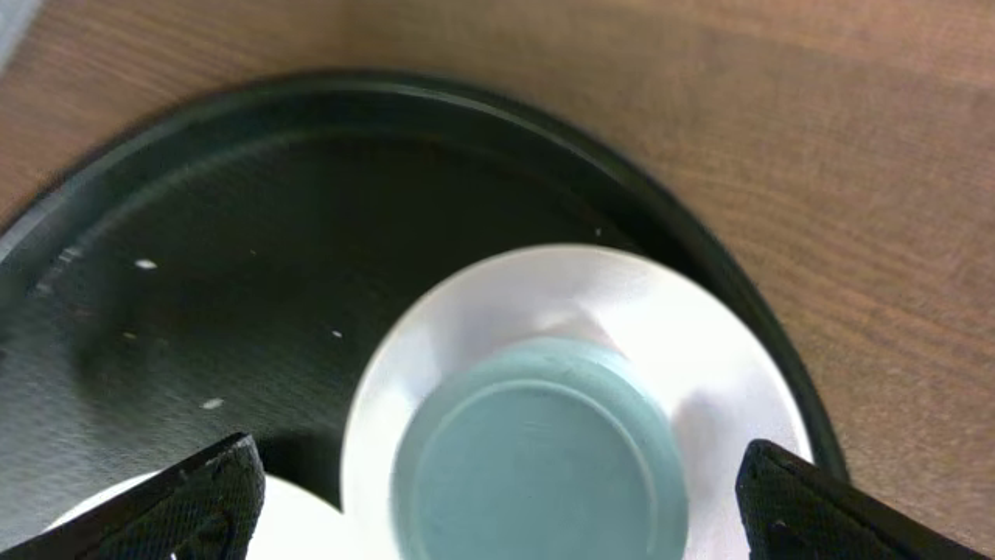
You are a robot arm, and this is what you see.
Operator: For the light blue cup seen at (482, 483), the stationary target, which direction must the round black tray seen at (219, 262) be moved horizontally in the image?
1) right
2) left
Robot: 1
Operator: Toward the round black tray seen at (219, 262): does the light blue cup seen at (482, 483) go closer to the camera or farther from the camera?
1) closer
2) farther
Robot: 2
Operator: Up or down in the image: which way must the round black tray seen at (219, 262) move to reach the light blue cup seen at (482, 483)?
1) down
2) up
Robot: 1
